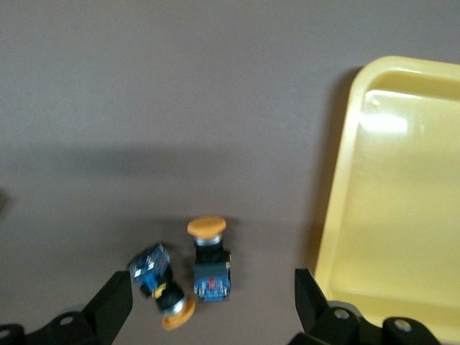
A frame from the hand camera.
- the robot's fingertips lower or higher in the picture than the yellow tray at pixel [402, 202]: lower
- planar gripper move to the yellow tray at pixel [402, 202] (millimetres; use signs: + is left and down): (-189, -15)
